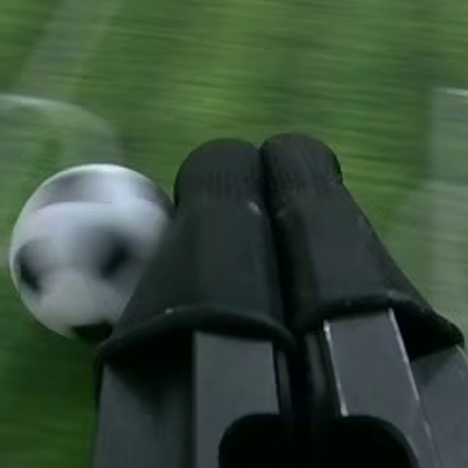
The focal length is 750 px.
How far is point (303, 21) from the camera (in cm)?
15.7
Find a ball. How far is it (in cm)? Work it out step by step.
Pixel: (92, 225)
Opposite edges: (40, 321), (121, 168)
Apparent size = √((121 - 40)² + (321 - 168)²) = 173 px
True size ≈ 2.3 cm
Distance = focal length · true size / apparent size = 750 · 2.3 / 173 = 10.0 cm
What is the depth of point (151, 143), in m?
0.134
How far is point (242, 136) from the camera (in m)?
0.135
